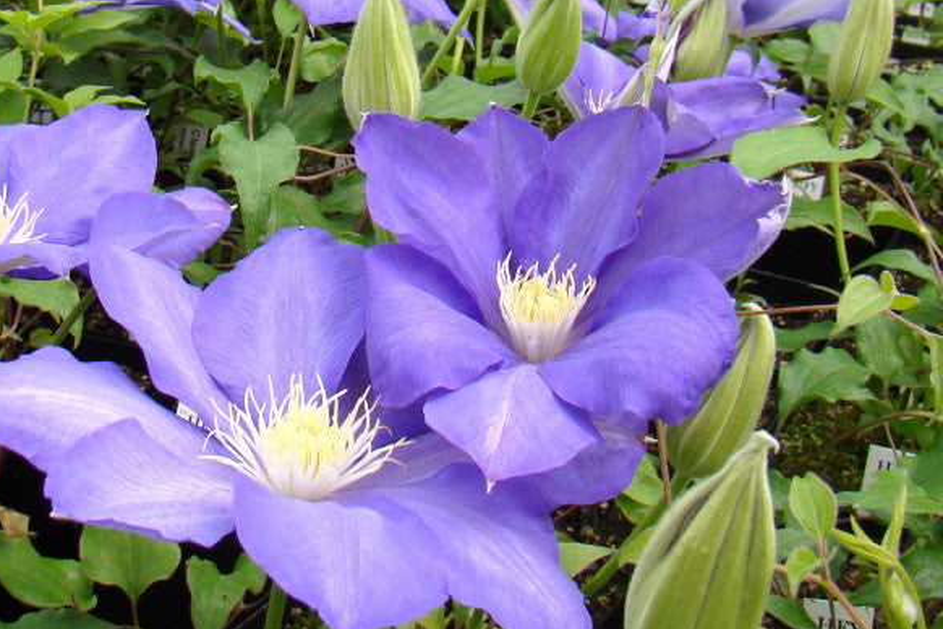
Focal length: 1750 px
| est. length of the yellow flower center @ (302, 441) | 50 mm |
